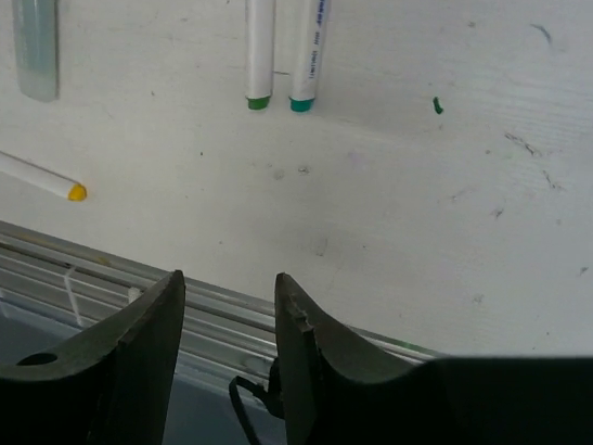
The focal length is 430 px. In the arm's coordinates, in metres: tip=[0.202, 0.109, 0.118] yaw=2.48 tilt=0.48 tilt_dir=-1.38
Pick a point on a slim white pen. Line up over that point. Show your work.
Slim white pen: pixel (261, 15)
Spot straight below the gripper: (306, 166)
Error right in the image ≈ -0.027 m
Error up in the image ≈ 0.074 m
Image right, in the arm's axes = (cos(yaw), sin(yaw)) = (cos(2.48), sin(2.48)) = (-0.789, 0.614)
Image up, in the arm's axes = (-sin(yaw), cos(yaw)) = (-0.614, -0.789)
Move = error right × image right + error up × image up = -0.027 × (-0.789, 0.614) + 0.074 × (-0.614, -0.789) = (-0.024, -0.075) m
New position = tip + move = (0.202, 0.109) + (-0.024, -0.075) = (0.178, 0.034) m
Length of the move = √((-0.024)² + (-0.075)²) = 0.079 m
Lined up to begin with (within 0.02 m)? 0.079 ≥ 0.02, so no
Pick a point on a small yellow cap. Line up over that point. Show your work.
Small yellow cap: pixel (78, 194)
Spot straight below the gripper: (306, 166)
Error right in the image ≈ -0.160 m
Error up in the image ≈ -0.046 m
Image right, in the arm's axes = (cos(yaw), sin(yaw)) = (cos(2.48), sin(2.48)) = (-0.789, 0.614)
Image up, in the arm's axes = (-sin(yaw), cos(yaw)) = (-0.614, -0.789)
Move = error right × image right + error up × image up = -0.160 × (-0.789, 0.614) + (-0.046) × (-0.614, -0.789) = (0.154, -0.062) m
New position = tip + move = (0.202, 0.109) + (0.154, -0.062) = (0.356, 0.047) m
Length of the move = √(0.154² + (-0.062)²) = 0.166 m
Lined up to begin with (within 0.02 m)? 0.166 ≥ 0.02, so no
